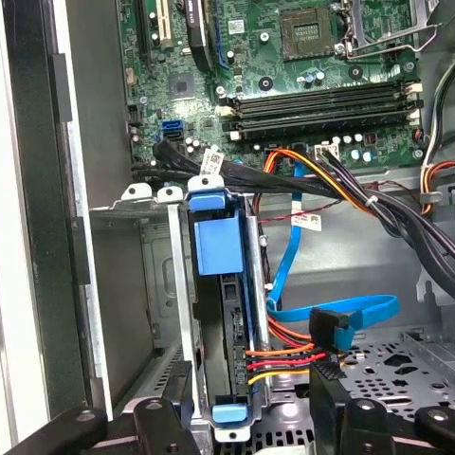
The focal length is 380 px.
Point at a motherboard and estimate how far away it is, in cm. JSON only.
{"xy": [244, 78], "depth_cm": 31.6}
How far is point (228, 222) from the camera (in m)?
0.180
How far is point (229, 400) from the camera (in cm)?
18.4
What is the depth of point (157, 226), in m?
0.338
